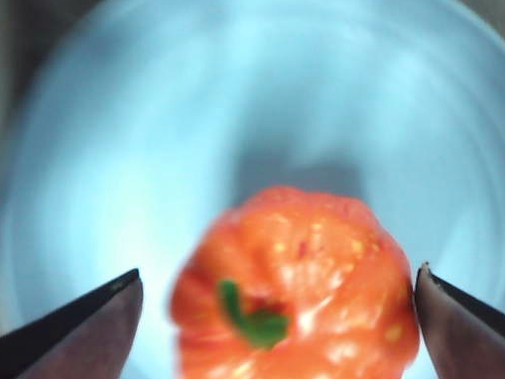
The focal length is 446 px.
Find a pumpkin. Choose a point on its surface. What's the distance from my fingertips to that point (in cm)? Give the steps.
Where the fingertips would meet: at (279, 280), depth ≈ 13.4 cm
Pumpkin: at (297, 314), depth ≈ 12.4 cm
Ahead = object depth - fingertip depth = 12.4 - 13.4 = -1.0 cm
Right of the fingertips ≈ 0.5 cm
Down from the fingertips ≈ 0.8 cm
Straight-line distance = sqrt(ahead^2 + right^2 + down^2) = sqrt((-1.0)^2 + 0.5^2 + 0.8^2) = 1.4 cm
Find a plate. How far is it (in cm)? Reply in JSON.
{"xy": [282, 107], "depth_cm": 17.4}
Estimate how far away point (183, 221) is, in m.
0.181
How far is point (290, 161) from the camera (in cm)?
17.6
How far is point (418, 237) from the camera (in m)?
0.174
